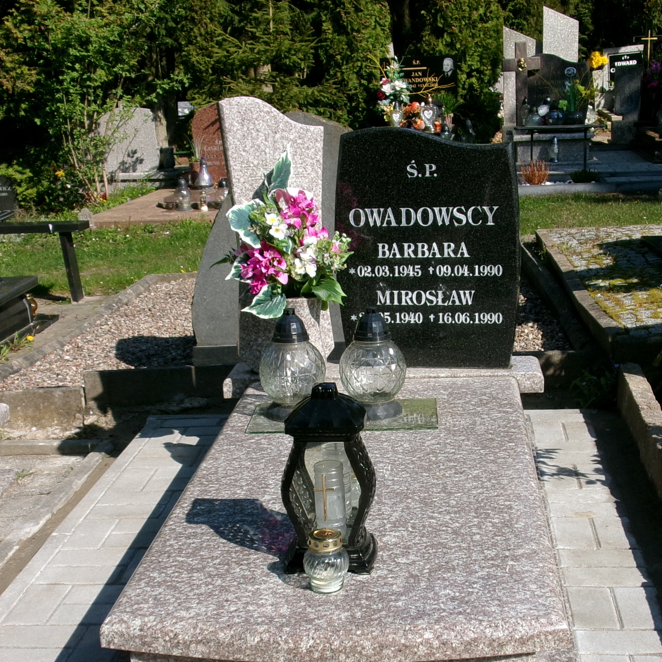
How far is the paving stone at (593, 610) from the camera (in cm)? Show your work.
Opposite edges: (567, 587), (618, 628)
Real size ≈ 14.1 cm
Apparent size = sqrt((618 - 567)^2 + (628 - 587)^2) = 65 px
Focal length ≈ 1130 px
Depth = focal length * real size / apparent size = 1130 * 14.1 / 65 = 245.1 cm
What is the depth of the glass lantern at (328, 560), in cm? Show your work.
Opposite edges: (325, 528), (325, 593)
Real size ≈ 11.7 cm
Apparent size = 593 - 528 = 65 px
Depth = focal length * real size / apparent size = 1130 * 11.7 / 65 = 203.4 cm
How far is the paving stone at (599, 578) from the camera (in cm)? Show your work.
Opposite edges: (563, 578), (646, 578)
Real size ≈ 18.8 cm
Apparent size = 646 - 563 = 83 px
Depth = focal length * real size / apparent size = 1130 * 18.8 / 83 = 256.0 cm
